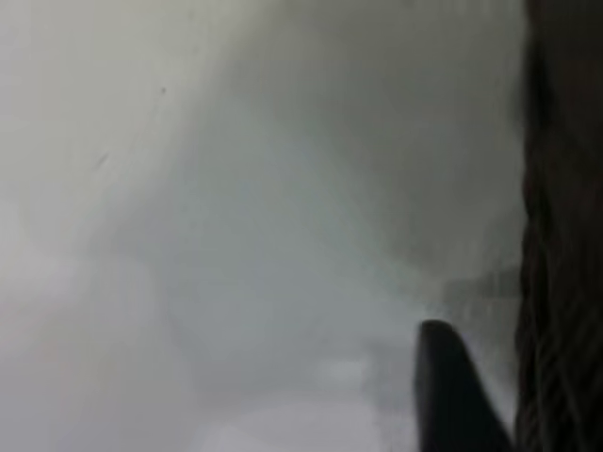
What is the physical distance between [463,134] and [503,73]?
0.016m

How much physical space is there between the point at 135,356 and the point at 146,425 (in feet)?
0.078

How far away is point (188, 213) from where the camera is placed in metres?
0.141

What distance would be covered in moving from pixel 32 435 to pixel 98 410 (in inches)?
0.84

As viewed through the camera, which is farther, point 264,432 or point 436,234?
point 264,432

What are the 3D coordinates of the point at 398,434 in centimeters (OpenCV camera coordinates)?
(2.7, 6.1, 17.5)

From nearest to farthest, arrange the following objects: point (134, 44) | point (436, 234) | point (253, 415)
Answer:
1. point (134, 44)
2. point (436, 234)
3. point (253, 415)

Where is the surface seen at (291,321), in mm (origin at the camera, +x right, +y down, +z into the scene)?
(-4, 24, 156)

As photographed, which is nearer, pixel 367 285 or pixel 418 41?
pixel 418 41

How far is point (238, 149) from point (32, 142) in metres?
0.046

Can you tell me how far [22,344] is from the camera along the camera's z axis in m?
0.154

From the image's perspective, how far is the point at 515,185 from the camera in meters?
0.145

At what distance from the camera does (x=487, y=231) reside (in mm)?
149

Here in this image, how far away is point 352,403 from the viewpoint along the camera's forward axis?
169 millimetres

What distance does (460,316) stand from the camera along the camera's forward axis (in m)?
0.159

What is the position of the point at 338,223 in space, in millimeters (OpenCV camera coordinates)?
(8, -2, 145)

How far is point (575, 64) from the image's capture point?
13.2 cm

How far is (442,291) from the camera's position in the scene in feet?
0.509

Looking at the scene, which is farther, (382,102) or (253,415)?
(253,415)

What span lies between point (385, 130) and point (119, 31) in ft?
0.204

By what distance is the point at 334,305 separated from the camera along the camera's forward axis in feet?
0.508

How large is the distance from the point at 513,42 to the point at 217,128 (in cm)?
6.9

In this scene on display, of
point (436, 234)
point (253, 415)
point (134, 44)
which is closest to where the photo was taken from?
point (134, 44)
